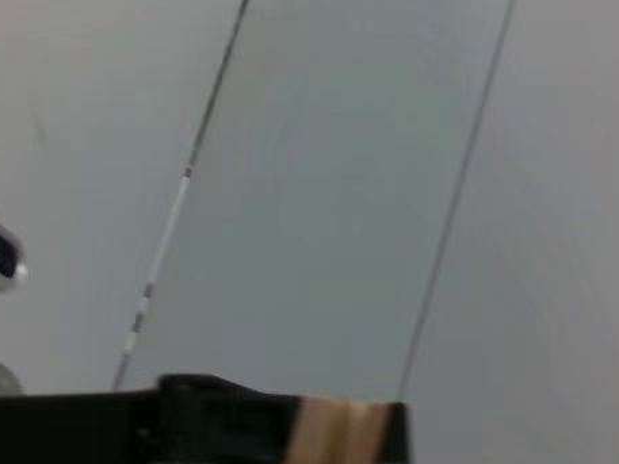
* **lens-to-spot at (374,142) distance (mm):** 709
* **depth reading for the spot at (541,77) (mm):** 603
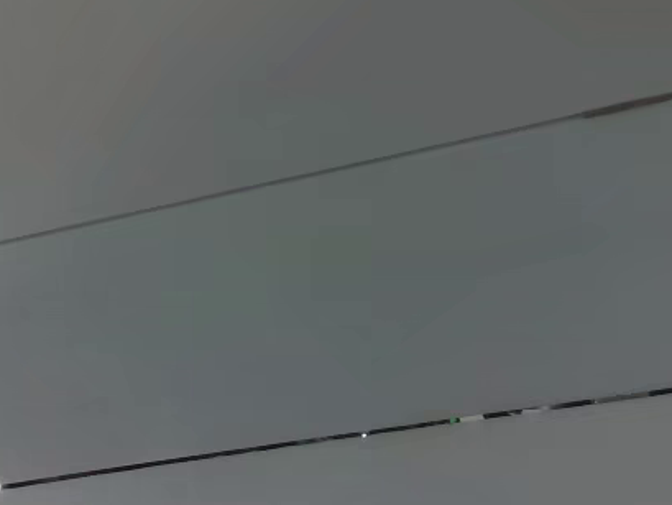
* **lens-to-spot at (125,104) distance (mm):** 520
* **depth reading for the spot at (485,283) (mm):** 693
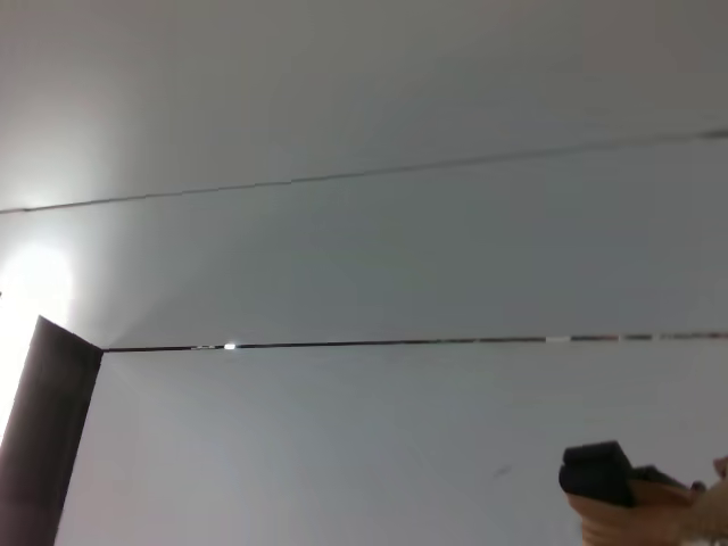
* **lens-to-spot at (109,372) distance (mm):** 1129
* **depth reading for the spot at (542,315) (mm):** 834
